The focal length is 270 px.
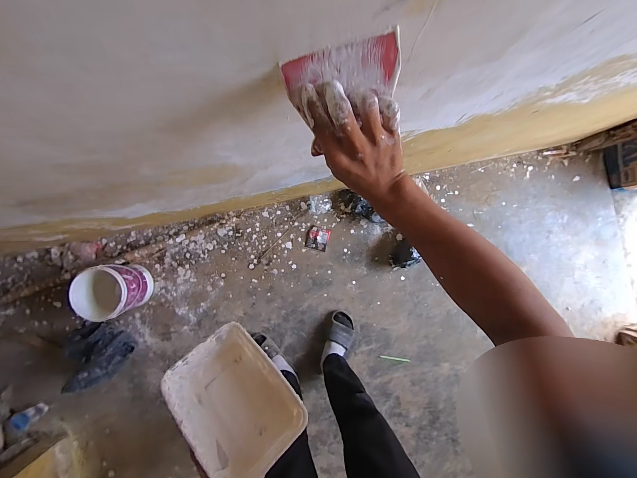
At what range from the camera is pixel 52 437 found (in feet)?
3.44

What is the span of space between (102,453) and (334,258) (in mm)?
1184

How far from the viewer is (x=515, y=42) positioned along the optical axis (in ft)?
1.11

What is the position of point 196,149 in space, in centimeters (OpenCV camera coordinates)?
(-20.8, -15.2, 46.7)

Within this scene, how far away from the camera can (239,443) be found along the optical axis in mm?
361

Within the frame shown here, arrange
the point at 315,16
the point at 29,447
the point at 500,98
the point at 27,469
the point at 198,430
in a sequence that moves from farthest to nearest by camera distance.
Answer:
the point at 29,447, the point at 27,469, the point at 500,98, the point at 198,430, the point at 315,16

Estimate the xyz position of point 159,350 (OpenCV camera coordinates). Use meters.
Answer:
(-0.638, 0.447, 1.099)

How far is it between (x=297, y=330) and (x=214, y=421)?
0.77m

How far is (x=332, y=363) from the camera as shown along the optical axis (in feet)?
3.34

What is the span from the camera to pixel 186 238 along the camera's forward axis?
107.6cm

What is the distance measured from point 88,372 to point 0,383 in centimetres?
60.0

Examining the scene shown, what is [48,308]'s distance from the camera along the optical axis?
108.9 centimetres

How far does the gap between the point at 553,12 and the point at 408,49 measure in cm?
16.1

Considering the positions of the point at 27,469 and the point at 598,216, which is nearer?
the point at 27,469

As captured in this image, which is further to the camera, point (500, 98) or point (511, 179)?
point (511, 179)

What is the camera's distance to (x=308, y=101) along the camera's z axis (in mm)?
295

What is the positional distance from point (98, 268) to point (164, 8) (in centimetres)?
101.4

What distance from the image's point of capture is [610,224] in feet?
3.86

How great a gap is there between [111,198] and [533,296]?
2.623 feet

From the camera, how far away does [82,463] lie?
103.6 centimetres

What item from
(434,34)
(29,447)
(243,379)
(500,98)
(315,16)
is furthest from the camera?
(29,447)

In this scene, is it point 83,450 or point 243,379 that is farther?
point 83,450

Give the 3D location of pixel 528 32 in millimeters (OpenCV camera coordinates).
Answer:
(250, -246, 327)
